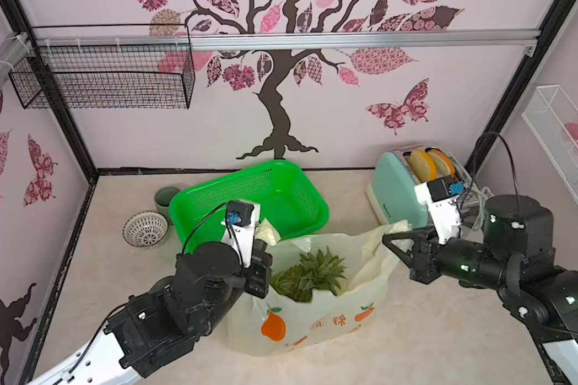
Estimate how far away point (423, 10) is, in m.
0.92
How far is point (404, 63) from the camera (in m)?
1.02
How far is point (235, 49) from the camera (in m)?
0.98
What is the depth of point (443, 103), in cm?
111.2
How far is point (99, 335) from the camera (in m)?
0.46
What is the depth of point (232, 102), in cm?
110.5
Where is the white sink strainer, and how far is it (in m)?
(143, 228), 1.068 m
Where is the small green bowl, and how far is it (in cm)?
(163, 197), 108.0 cm
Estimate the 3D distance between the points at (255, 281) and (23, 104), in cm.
67.0
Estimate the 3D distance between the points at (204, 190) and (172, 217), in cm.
12.1
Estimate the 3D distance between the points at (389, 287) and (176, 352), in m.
0.66
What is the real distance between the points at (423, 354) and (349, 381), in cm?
18.0
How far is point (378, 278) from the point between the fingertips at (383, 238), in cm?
7.3
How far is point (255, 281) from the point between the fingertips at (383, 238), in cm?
22.6
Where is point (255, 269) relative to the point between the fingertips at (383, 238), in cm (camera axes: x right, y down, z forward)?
-20.7, 3.7, -8.4
